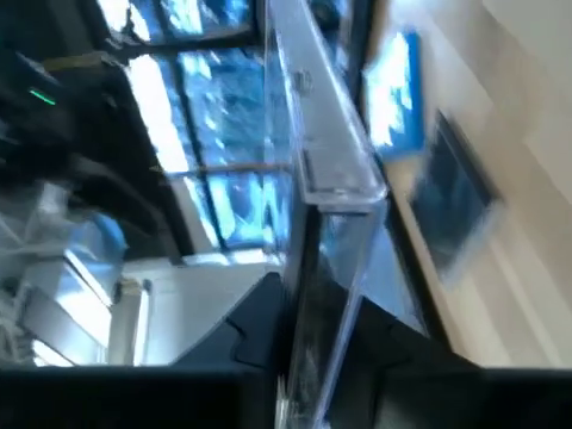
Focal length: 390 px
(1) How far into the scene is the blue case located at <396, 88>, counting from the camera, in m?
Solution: Its depth is about 0.507 meters.
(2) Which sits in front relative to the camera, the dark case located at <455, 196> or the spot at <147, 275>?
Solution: Looks like the dark case located at <455, 196>.
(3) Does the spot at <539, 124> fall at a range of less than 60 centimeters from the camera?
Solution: Yes.
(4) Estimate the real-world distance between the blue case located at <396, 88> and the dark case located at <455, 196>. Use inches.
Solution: Close to 7.2 inches.
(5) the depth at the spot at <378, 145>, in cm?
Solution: Approximately 60.8 centimeters.
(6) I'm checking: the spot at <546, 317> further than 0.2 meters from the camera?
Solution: Yes.
